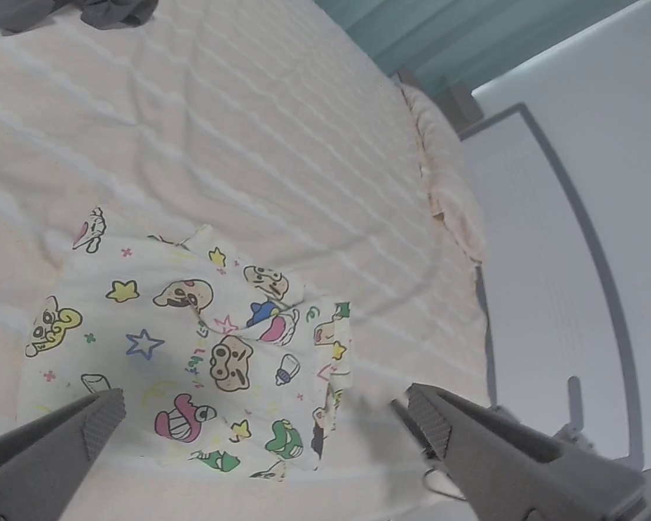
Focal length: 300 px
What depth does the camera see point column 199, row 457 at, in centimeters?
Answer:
22 cm.
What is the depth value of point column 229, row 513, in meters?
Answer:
0.23 m.
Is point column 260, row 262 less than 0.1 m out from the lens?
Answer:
No.
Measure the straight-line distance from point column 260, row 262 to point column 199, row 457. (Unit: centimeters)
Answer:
22 cm.
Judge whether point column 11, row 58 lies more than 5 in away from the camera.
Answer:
Yes.
